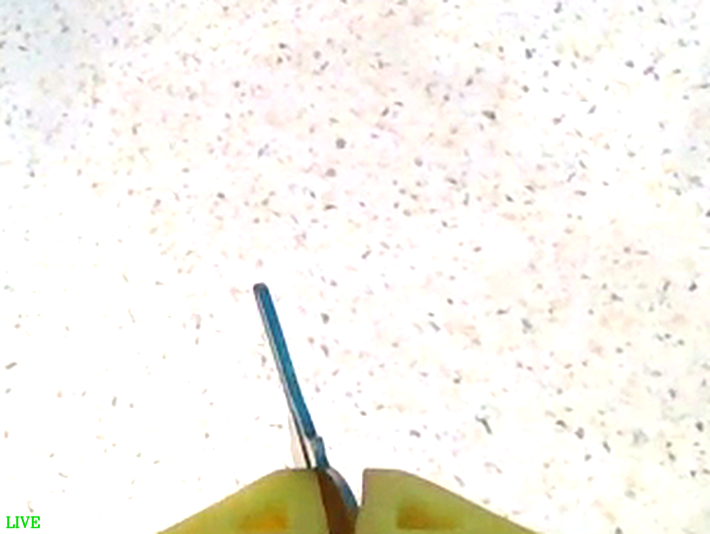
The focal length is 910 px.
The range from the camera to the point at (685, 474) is 25.0 cm.
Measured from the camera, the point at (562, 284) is 26.8 cm away.
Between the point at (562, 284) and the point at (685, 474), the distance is 6.1 cm.
